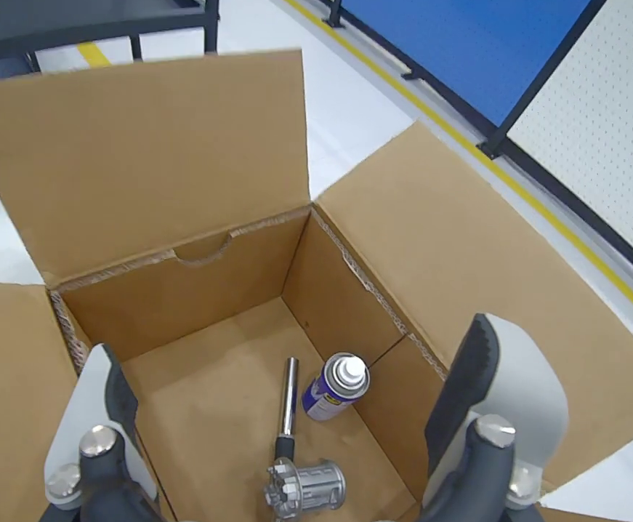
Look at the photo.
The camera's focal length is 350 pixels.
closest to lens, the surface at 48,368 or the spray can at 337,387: The surface at 48,368.
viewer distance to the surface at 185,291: 320mm.
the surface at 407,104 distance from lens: 2225mm.
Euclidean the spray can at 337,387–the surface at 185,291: 164mm.
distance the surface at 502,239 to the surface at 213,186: 231mm.
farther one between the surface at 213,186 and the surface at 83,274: The surface at 213,186.
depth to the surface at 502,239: 281mm.
